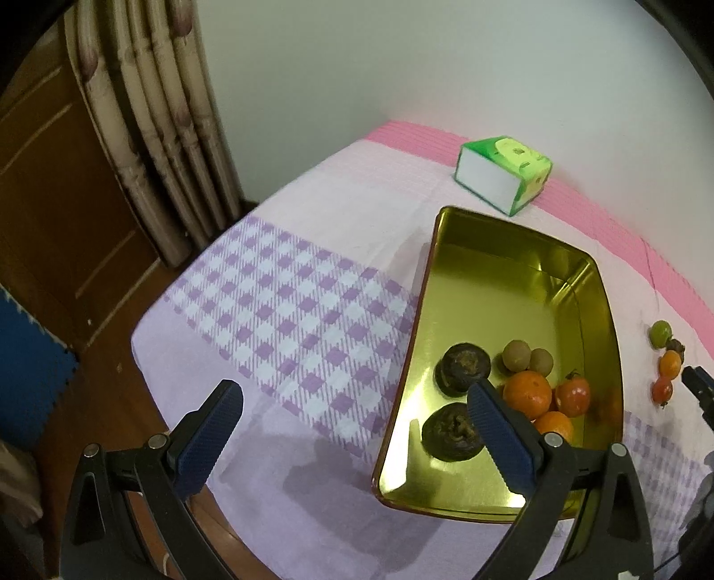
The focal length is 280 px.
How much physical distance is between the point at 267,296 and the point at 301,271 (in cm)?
3.9

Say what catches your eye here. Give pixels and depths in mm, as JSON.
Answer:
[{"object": "gold metal tray", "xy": [513, 277], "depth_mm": 242}, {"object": "green tissue box", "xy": [504, 174], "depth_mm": 270}, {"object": "red tomato", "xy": [572, 396], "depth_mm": 151}, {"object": "lilac checked cloth", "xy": [286, 312], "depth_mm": 226}]

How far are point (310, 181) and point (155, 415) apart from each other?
846mm

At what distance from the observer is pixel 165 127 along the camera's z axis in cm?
57.7

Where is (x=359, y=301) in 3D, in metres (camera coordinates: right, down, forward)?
(0.004, -0.002, 0.230)

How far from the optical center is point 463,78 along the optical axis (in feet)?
1.12

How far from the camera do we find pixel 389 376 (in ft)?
0.64

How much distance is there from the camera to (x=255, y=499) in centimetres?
14.4

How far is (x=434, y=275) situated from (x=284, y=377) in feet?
0.51

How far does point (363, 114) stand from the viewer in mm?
511

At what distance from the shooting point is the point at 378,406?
0.18 m

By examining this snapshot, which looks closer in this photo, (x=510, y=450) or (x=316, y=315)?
(x=510, y=450)

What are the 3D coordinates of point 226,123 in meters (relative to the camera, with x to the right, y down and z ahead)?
(-0.453, -0.636, 0.738)

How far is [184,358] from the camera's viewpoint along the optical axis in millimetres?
202

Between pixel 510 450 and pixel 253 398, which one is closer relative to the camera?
pixel 510 450

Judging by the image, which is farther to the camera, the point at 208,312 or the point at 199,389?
the point at 208,312

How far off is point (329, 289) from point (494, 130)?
1.465 feet

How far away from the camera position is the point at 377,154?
1.260 ft
